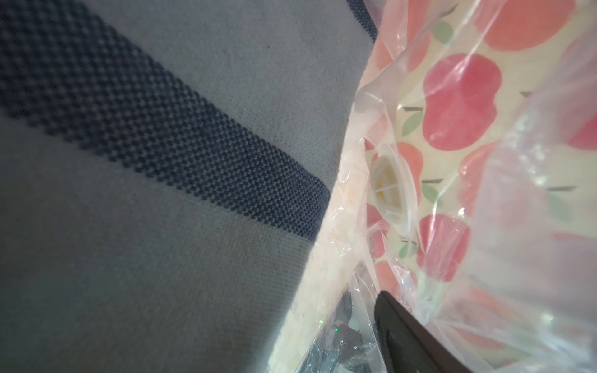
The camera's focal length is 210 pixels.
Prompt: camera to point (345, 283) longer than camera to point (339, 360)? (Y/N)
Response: Y

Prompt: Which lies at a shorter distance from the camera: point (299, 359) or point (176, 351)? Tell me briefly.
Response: Of point (299, 359) and point (176, 351), the shallower in depth is point (176, 351).

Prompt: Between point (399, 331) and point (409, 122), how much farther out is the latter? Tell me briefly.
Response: Relative to point (399, 331), point (409, 122) is further back by 44.4 centimeters.

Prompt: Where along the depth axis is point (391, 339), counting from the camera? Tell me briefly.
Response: Point (391, 339) sits 8.2 centimeters from the camera.

